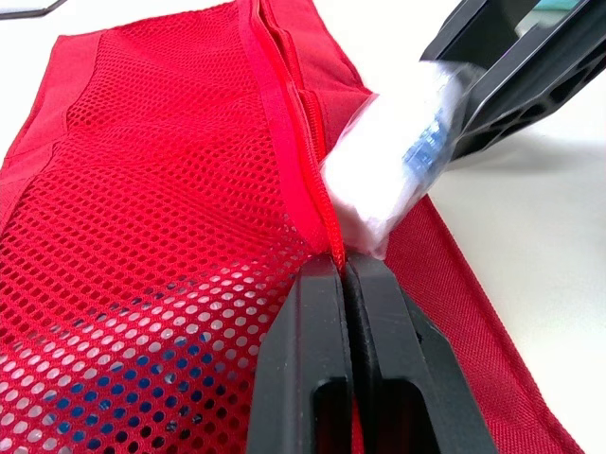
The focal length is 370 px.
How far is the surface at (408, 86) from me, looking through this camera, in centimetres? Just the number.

12.0

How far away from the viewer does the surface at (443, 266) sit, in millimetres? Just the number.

117

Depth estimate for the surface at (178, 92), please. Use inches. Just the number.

6.7

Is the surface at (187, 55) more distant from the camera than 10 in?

no

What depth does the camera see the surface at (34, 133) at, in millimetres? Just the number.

180

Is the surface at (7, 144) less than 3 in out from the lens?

no

